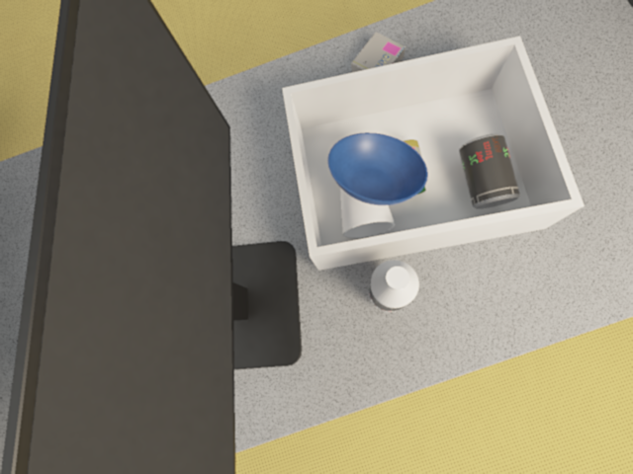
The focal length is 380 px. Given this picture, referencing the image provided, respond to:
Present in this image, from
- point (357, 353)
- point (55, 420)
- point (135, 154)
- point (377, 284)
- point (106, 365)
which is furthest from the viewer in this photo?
point (357, 353)

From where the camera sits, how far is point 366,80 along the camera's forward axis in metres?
0.65

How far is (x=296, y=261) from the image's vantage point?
690 millimetres

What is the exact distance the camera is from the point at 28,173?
81.4 cm

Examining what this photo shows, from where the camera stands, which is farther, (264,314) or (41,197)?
(264,314)

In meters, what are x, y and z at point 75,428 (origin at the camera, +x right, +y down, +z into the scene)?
(-0.152, 0.121, 0.241)

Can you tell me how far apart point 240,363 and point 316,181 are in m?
0.36

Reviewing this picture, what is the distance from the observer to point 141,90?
1.198 feet

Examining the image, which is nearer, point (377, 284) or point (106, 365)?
point (106, 365)

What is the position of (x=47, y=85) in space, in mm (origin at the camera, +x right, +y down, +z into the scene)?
(-1402, -793, 1994)

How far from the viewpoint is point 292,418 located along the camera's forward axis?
0.63m

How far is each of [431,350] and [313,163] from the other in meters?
0.40

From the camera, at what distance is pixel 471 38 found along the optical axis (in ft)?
2.54

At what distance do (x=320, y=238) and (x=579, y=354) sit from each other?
1.25m

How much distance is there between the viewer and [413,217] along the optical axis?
0.69m

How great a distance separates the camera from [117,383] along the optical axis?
0.29 m

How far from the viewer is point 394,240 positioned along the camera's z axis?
56.5 centimetres

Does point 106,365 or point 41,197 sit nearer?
point 41,197

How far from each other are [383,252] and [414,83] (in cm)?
31.1

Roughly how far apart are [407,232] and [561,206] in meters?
0.22

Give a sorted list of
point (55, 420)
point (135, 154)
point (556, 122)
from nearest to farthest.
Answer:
1. point (55, 420)
2. point (135, 154)
3. point (556, 122)

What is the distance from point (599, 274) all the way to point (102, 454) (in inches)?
28.52

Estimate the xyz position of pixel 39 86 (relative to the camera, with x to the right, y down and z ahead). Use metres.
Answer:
(-1.452, -0.789, 2.000)
